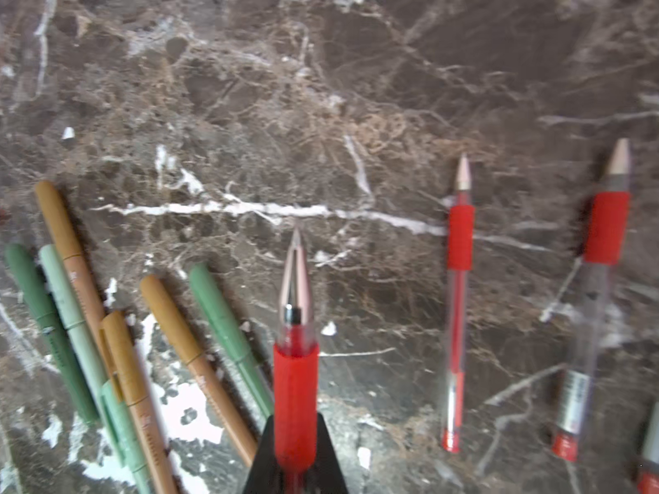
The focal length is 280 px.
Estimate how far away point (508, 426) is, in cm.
13.8
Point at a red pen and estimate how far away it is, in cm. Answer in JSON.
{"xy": [463, 211], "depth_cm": 13.3}
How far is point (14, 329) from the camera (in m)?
0.224
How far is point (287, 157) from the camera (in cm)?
16.5
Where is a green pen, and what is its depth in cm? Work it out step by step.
Pixel: (18, 259)
Opposite edges: (11, 244), (95, 420)
Apparent size = √((95 - 11)² + (420 - 244)²) = 195 px
Physical size ≈ 13.8 cm
Depth = focal length · physical size / apparent size = 280 · 13.8 / 195 = 19.8 cm
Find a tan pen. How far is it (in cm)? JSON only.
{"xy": [169, 318], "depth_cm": 17.4}
